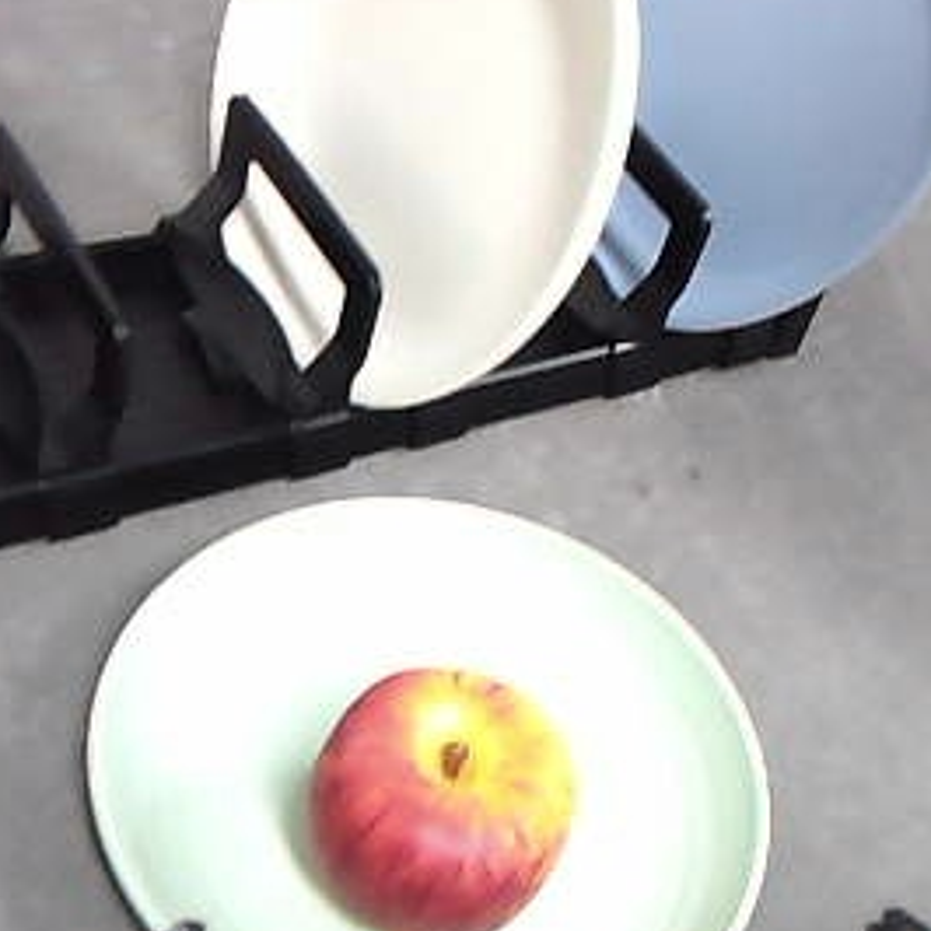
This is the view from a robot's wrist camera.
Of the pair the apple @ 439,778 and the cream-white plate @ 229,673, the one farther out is the cream-white plate.
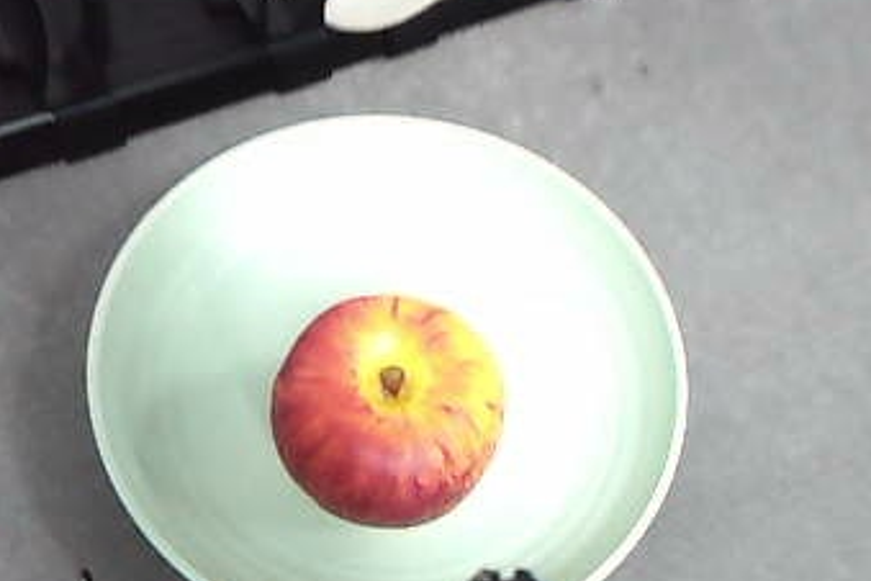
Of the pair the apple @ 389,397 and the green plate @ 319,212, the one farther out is the green plate.
